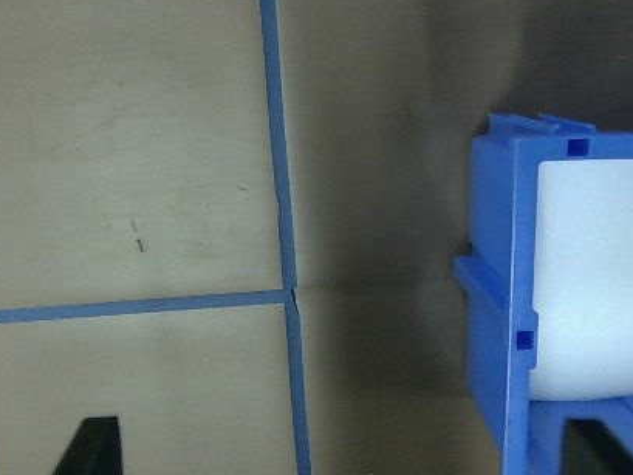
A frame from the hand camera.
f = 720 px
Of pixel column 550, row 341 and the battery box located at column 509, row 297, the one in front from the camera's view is the battery box located at column 509, row 297.
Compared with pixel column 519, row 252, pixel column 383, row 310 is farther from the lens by 15.4 centimetres.
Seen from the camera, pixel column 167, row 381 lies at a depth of 51.8 centimetres.
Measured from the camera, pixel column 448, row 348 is 51.5 centimetres away.
